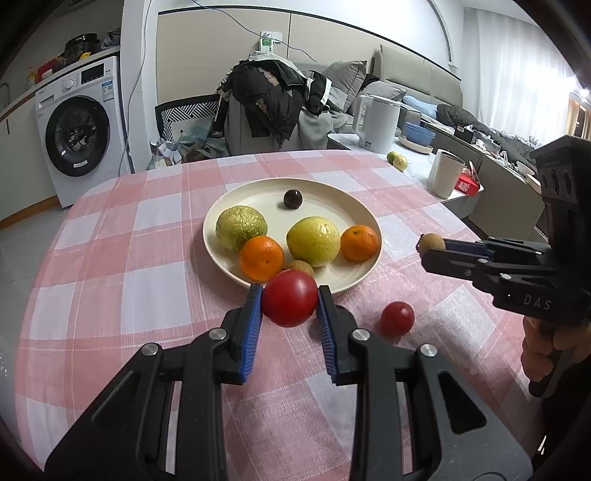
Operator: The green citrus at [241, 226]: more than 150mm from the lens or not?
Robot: yes
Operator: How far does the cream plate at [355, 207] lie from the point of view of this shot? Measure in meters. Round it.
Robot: 0.29m
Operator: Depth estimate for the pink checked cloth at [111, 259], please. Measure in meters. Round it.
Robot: 0.22m
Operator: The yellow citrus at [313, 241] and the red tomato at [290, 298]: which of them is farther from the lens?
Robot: the yellow citrus
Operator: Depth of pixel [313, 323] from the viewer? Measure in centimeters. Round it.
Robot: 19cm
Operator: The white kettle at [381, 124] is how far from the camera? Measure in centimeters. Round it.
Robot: 81cm
